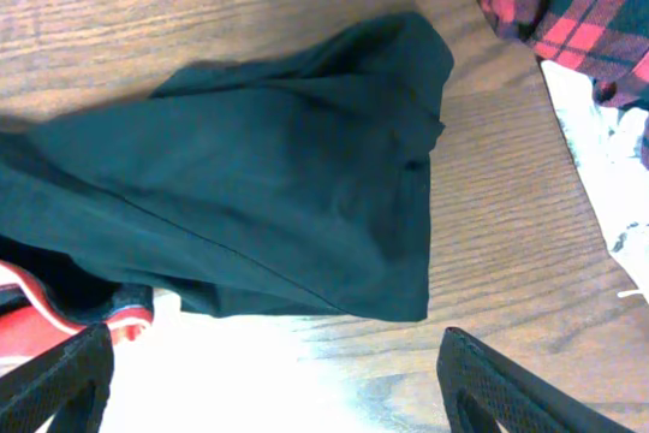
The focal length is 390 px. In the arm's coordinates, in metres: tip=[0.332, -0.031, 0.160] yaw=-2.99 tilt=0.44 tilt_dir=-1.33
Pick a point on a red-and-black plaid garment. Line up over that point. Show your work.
Red-and-black plaid garment: pixel (590, 35)
Where the gripper would land: (286, 276)
Error right in the picture ≈ 0.171 m
Error up in the picture ≈ 0.137 m
Picture right, in the arm's axes = (cos(yaw), sin(yaw)) = (cos(-2.99), sin(-2.99)) = (-0.989, -0.151)
Picture up, in the arm's axes = (-sin(yaw), cos(yaw)) = (0.151, -0.989)
Move = error right × picture right + error up × picture up = 0.171 × (-0.989, -0.151) + 0.137 × (0.151, -0.989) = (-0.148, -0.161) m
New position = tip + move = (0.332, -0.031) + (-0.148, -0.161) = (0.184, -0.192) m
Distance to move = √((-0.148)² + (-0.161)²) = 0.219 m
Lined up to begin with (within 0.02 m)? 0.219 ≥ 0.02, so no
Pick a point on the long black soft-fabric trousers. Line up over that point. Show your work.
Long black soft-fabric trousers: pixel (254, 181)
Where the gripper would land: (286, 276)
Error right in the picture ≈ -0.019 m
Error up in the picture ≈ 0.055 m
Picture right, in the arm's axes = (cos(yaw), sin(yaw)) = (cos(-2.99), sin(-2.99)) = (-0.989, -0.151)
Picture up, in the arm's axes = (-sin(yaw), cos(yaw)) = (0.151, -0.989)
Move = error right × picture right + error up × picture up = -0.019 × (-0.989, -0.151) + 0.055 × (0.151, -0.989) = (0.027, -0.052) m
New position = tip + move = (0.332, -0.031) + (0.027, -0.052) = (0.359, -0.083) m
Distance to move = √(0.027² + (-0.052)²) = 0.059 m
Lined up to begin with (within 0.02 m)? 0.059 ≥ 0.02, so no
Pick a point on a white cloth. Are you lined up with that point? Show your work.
White cloth: pixel (615, 191)
Where the gripper would land: (286, 276)
Error right in the picture ≈ 0.206 m
Error up in the picture ≈ 0.050 m
Picture right, in the arm's axes = (cos(yaw), sin(yaw)) = (cos(-2.99), sin(-2.99)) = (-0.989, -0.151)
Picture up, in the arm's axes = (-sin(yaw), cos(yaw)) = (0.151, -0.989)
Move = error right × picture right + error up × picture up = 0.206 × (-0.989, -0.151) + 0.050 × (0.151, -0.989) = (-0.196, -0.081) m
New position = tip + move = (0.332, -0.031) + (-0.196, -0.081) = (0.136, -0.112) m
Distance to move = √((-0.196)² + (-0.081)²) = 0.212 m
Lined up (within 0.02 m)? 0.212 ≥ 0.02, so no
